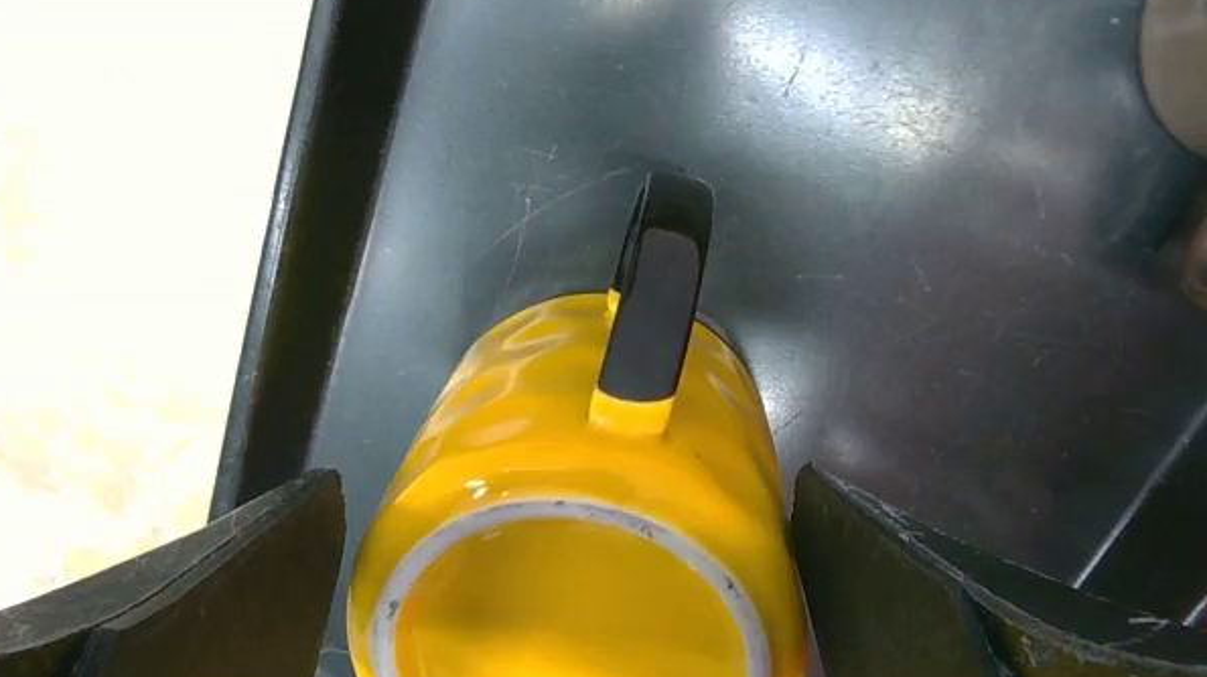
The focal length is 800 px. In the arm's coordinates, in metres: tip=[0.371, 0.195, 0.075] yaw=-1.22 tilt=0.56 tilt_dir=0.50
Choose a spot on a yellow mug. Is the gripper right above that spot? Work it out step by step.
Yellow mug: pixel (579, 619)
Spot straight below the gripper: (566, 483)
Offset right in the image: about 0.004 m
Offset up in the image: about -0.014 m
Image right, in the arm's axes = (cos(yaw), sin(yaw)) = (cos(-1.22), sin(-1.22)) = (0.344, -0.939)
Image up, in the arm's axes = (-sin(yaw), cos(yaw)) = (0.939, 0.344)
Move = offset right * image right + offset up * image up = 0.004 * (0.344, -0.939) + (-0.014) * (0.939, 0.344) = (-0.012, -0.009) m
Target = tip + move = (0.371, 0.195) + (-0.012, -0.009) = (0.359, 0.186) m
Length of the move = sqrt((-0.012)^2 + (-0.009)^2) = 0.015 m
Lined up (within 0.02 m)? 0.015 < 0.02, so yes
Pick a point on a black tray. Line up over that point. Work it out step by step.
Black tray: pixel (897, 82)
Spot straight below the gripper: (566, 483)
Offset right in the image: about 0.068 m
Offset up in the image: about 0.072 m
Image right, in the arm's axes = (cos(yaw), sin(yaw)) = (cos(-1.22), sin(-1.22)) = (0.344, -0.939)
Image up, in the arm's axes = (-sin(yaw), cos(yaw)) = (0.939, 0.344)
Move = offset right * image right + offset up * image up = 0.068 * (0.344, -0.939) + 0.072 * (0.939, 0.344) = (0.091, -0.039) m
Target = tip + move = (0.371, 0.195) + (0.091, -0.039) = (0.462, 0.156) m
Length of the move = sqrt(0.091^2 + (-0.039)^2) = 0.099 m
Lined up before the move (within 0.02 m)? 0.099 >= 0.02, so no
